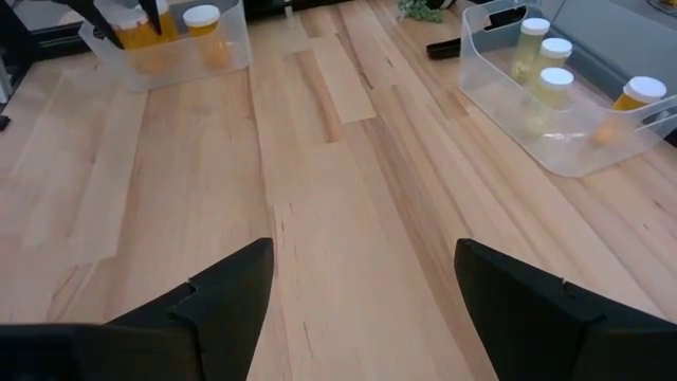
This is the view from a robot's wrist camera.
The white cap @ 645,89 sits 314 mm from the gripper's fingertips.
The gripper is lined up with the bottle @ 555,78 once it moves 182 mm to the right and 45 mm up.
The z-distance from the camera to the bottle @ 555,78 is 300 mm.
